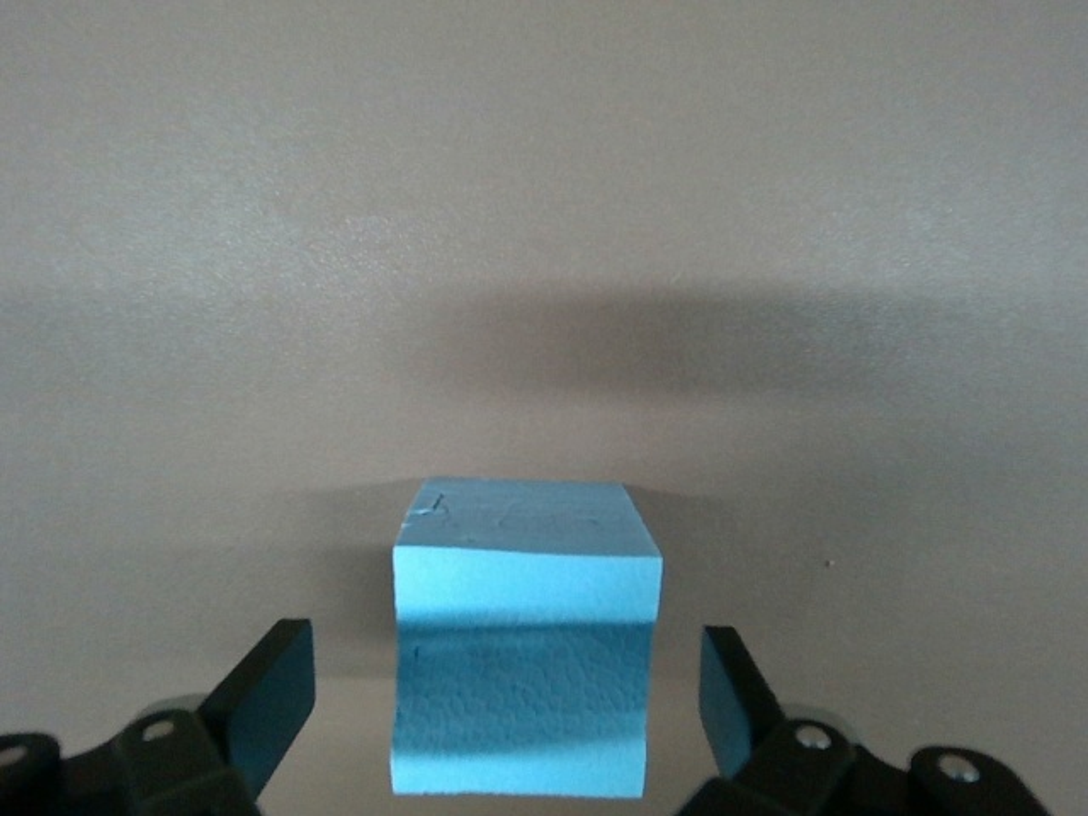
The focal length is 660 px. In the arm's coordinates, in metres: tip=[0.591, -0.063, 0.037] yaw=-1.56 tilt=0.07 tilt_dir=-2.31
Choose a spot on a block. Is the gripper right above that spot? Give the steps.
Block: pixel (524, 655)
Where the gripper would land: (508, 664)
Gap right in the image ≈ 0.004 m
Gap up in the image ≈ 0.011 m
Image right, in the arm's axes = (cos(yaw), sin(yaw)) = (cos(-1.56), sin(-1.56)) = (0.011, -1.000)
Image up, in the arm's axes = (-sin(yaw), cos(yaw)) = (1.000, 0.011)
Move = gap right × image right + gap up × image up = 0.004 × (0.011, -1.000) + 0.011 × (1.000, 0.011) = (0.011, -0.004) m
Goal = tip + move = (0.591, -0.063) + (0.011, -0.004) = (0.602, -0.067) m
Length of the move = √(0.011² + (-0.004)²) = 0.012 m
Lined up (within 0.02 m)? 0.012 < 0.02, so yes
